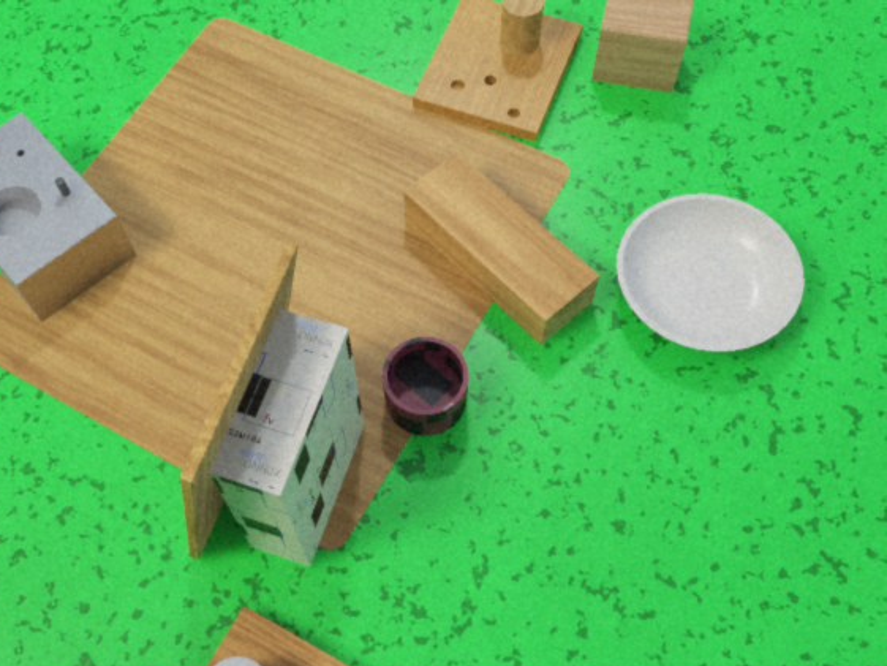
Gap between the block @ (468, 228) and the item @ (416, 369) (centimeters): 4.4
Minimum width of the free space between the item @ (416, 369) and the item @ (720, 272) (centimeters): 9.3
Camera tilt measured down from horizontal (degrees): 62
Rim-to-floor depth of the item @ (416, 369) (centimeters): 2.1
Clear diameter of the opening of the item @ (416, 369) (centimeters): 3.8
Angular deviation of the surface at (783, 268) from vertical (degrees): 40
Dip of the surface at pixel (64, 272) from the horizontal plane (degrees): 90
